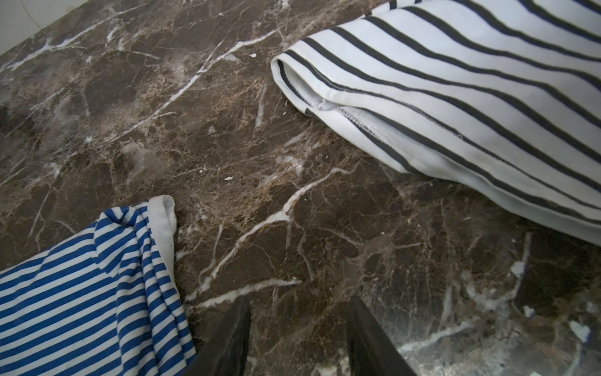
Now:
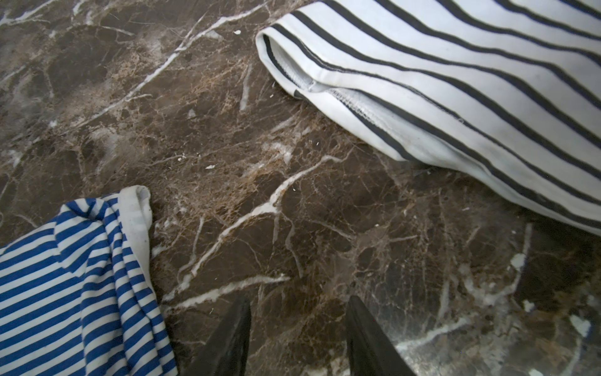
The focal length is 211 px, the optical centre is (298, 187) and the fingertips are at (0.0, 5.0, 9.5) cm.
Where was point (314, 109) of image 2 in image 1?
[324, 125]
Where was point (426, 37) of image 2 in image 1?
[427, 59]
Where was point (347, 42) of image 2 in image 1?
[354, 64]
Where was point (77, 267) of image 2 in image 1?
[111, 268]
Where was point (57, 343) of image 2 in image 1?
[94, 336]
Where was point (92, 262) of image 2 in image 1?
[124, 264]
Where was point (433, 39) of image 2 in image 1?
[434, 61]
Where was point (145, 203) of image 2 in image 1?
[170, 211]
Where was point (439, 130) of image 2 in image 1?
[440, 145]
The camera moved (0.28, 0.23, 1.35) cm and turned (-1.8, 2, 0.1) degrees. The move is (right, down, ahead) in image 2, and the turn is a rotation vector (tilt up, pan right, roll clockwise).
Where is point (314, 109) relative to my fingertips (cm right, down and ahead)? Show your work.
In image 1: (324, 125)
Lens distortion: small
With the camera's turn undone = (324, 125) rotated by (1.8, -2, -0.1) degrees = (317, 118)
Shift in y = 118 - 109 = 9 px, too small to triangulate
Depth ≈ 16.6 cm
Right of the camera ≈ 1.3 cm
Down from the camera ≈ -5.7 cm
From the fingertips = (right, down, depth) - fingertips = (1.3, -5.7, 16.6) - (0.0, 5.0, 9.5) = (1.3, -10.7, 7.1) cm
Is that point where the fingertips would close? no
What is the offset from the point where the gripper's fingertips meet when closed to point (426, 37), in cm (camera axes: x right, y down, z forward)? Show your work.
In image 1: (427, 59)
Lens distortion: small
With the camera's turn undone = (427, 59) rotated by (1.8, -2, -0.1) degrees = (419, 52)
Shift in y = 52 - 37 = 15 px
Pixels from centre = 52 - 187 = -135 px
Depth = (focal length * move down - pixels from centre * move ahead) / shift = (211 * 0.23 - (-135) * 1.35) / 15 = (48.53 - (-182.25)) / 15 = 230.78 / 15 = 15.4 cm
Right of the camera ≈ 9.4 cm
Down from the camera ≈ -10.3 cm
From the fingertips = (right, down, depth) - fingertips = (9.4, -10.3, 15.4) - (0.0, 5.0, 9.5) = (9.4, -15.3, 5.9) cm
Is that point where the fingertips would close? no
